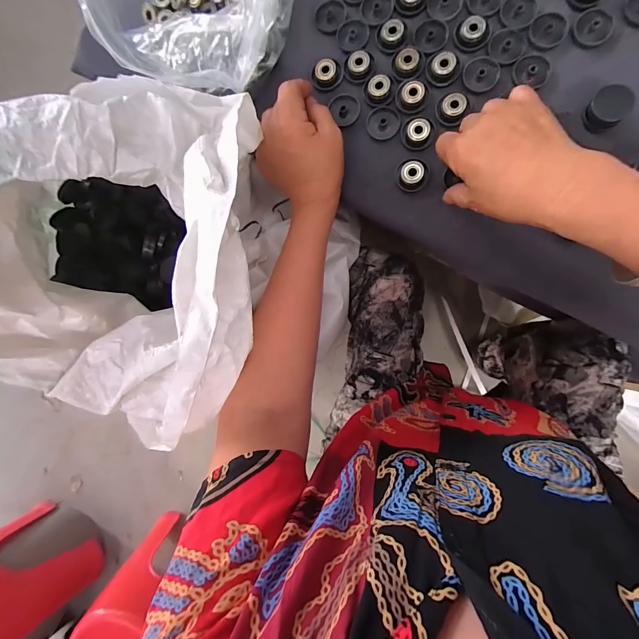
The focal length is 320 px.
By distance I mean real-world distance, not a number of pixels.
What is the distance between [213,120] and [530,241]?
332mm

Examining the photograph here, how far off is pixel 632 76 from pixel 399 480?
0.42 metres

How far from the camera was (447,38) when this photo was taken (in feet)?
1.08

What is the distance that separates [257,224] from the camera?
39.6 centimetres

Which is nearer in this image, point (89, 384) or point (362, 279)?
point (89, 384)

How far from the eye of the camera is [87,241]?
1.271 ft

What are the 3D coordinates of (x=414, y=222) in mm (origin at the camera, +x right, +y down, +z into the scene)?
(99, -101, 340)

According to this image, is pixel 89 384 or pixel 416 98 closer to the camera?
pixel 89 384

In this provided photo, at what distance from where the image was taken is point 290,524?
0.729ft

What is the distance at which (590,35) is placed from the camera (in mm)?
306

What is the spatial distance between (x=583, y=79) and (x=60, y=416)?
52.64 inches

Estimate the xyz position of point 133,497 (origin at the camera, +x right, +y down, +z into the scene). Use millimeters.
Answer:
(-500, 479, 873)

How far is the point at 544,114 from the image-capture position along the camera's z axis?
0.24 metres

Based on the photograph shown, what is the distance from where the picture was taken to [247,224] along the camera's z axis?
0.39m

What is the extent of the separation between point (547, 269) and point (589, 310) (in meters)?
0.06

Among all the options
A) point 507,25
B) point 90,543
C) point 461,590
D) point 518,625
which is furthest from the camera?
point 90,543

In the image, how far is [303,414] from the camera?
0.31 meters

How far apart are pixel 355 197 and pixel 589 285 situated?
9.77 inches

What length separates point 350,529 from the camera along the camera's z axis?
229 mm

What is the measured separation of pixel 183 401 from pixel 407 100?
0.35 meters

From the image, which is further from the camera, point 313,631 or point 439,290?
point 439,290

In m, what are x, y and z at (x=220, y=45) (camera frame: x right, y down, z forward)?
(-0.100, -0.277, 0.328)

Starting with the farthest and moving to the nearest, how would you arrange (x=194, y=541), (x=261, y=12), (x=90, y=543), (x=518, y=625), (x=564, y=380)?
(x=90, y=543) → (x=564, y=380) → (x=261, y=12) → (x=194, y=541) → (x=518, y=625)
